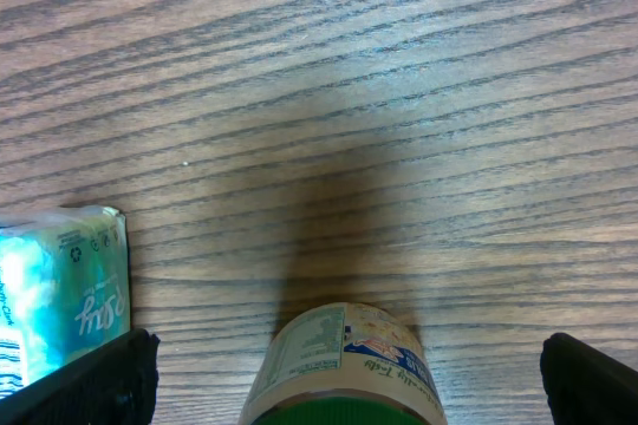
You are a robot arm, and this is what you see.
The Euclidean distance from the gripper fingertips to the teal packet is 9 centimeters.
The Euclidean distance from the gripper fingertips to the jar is 2 centimeters.
